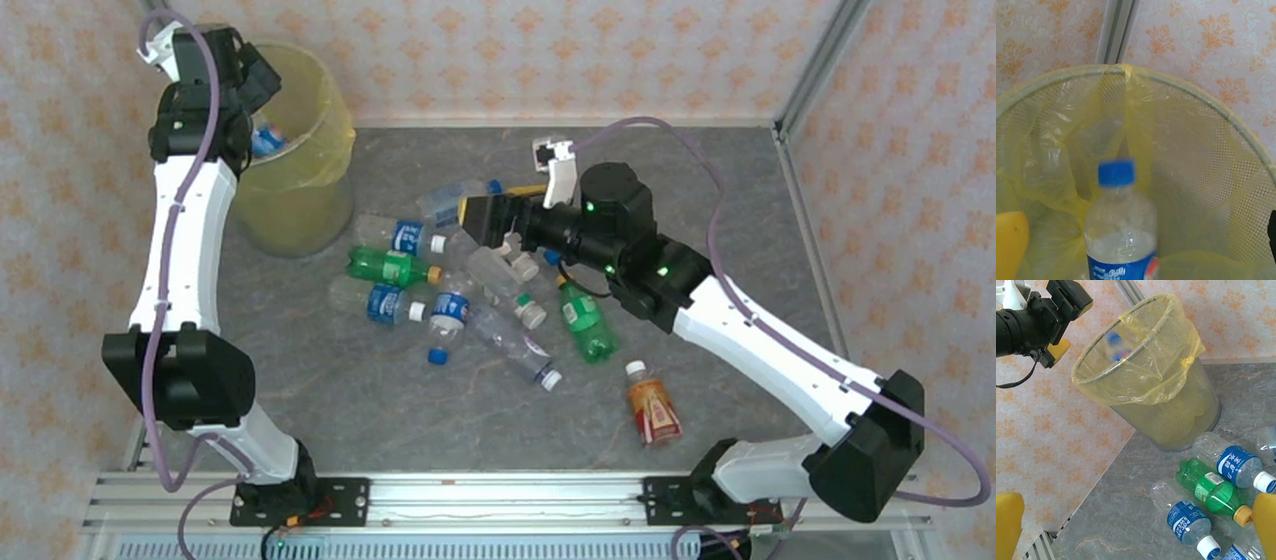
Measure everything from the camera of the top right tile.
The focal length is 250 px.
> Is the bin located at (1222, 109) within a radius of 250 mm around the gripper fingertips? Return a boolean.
true
